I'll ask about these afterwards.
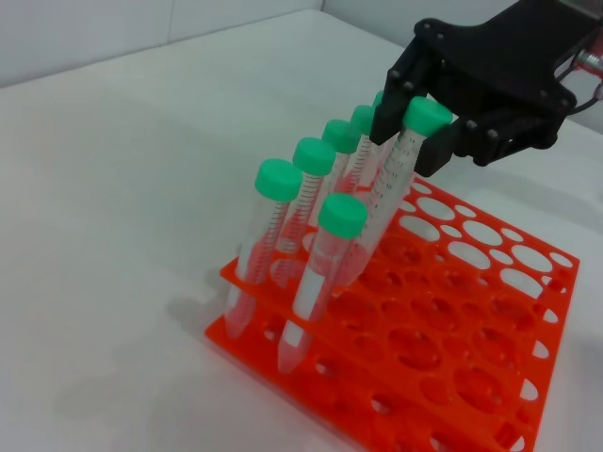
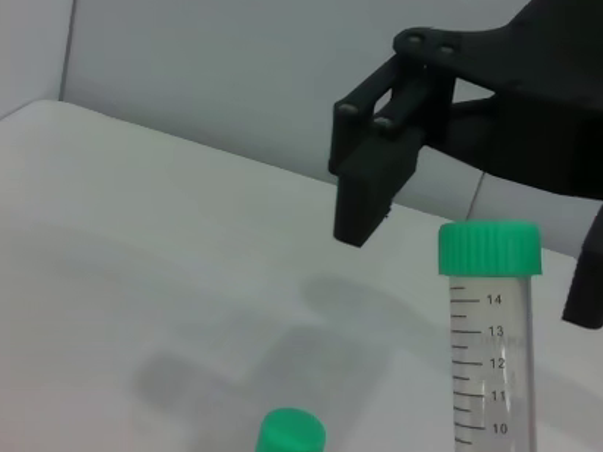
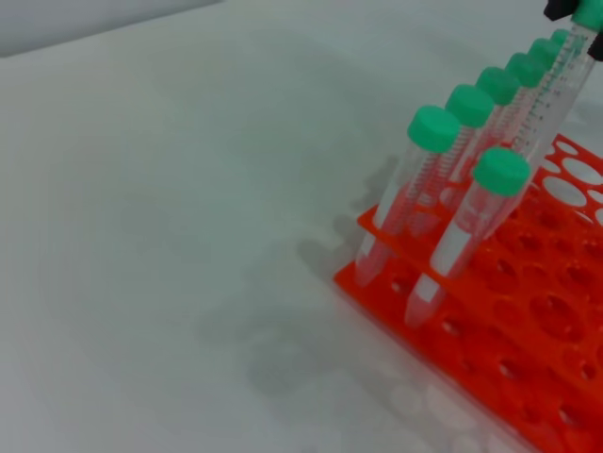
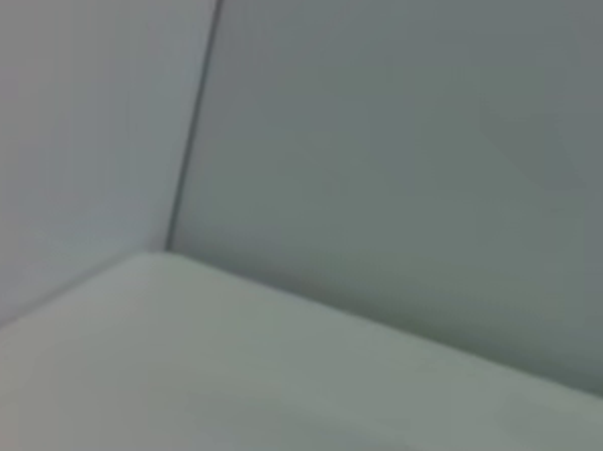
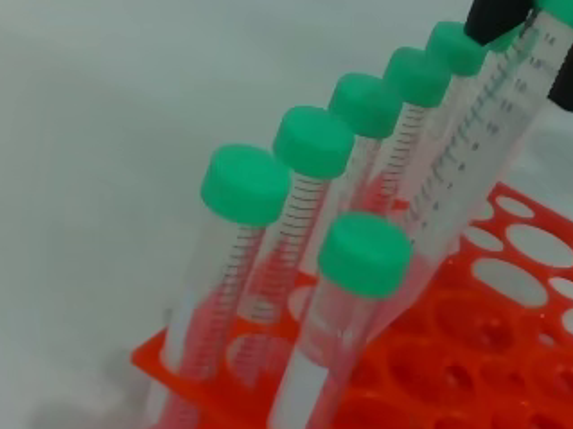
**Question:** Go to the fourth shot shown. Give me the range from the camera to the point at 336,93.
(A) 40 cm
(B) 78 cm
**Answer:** (B) 78 cm

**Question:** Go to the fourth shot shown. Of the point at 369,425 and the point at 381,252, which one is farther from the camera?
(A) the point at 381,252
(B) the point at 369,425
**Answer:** (A) the point at 381,252

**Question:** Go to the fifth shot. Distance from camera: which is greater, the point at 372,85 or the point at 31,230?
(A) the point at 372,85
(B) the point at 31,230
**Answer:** (B) the point at 31,230

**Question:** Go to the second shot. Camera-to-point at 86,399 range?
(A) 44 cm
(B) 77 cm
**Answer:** (A) 44 cm

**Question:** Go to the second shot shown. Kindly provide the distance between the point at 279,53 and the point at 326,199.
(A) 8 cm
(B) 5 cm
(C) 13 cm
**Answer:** (C) 13 cm

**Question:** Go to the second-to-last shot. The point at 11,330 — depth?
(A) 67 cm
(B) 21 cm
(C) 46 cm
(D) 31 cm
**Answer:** (A) 67 cm

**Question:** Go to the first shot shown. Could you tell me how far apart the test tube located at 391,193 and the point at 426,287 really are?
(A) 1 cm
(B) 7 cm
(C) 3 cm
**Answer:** (B) 7 cm

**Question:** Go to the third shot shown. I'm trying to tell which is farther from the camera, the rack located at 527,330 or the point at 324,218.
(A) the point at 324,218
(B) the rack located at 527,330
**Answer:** (A) the point at 324,218

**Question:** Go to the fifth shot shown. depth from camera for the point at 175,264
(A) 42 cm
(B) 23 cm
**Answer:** (A) 42 cm

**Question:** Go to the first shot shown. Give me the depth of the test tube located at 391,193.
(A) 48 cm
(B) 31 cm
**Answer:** (B) 31 cm

